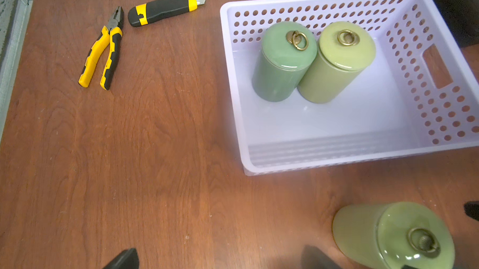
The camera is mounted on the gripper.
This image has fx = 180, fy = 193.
how should u move the fingers to reach the basket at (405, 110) (side, height, depth)
(Unit: mm) Answer in a sentence.
Answer:
That's 335 millimeters right, 7 millimeters up and 257 millimeters forward.
how to center the jaws on the green canister at (289, 43)? left or right, up or down, how much
(Unit: mm) Answer in a sentence.
Answer:
Move 94 millimeters right and 103 millimeters up.
How far in front of the tool tip does the green canister at (289, 43) sit along the approach axis, ignoring sideways offset, in mm? Tell me briefly.
Answer:
About 221 millimeters.
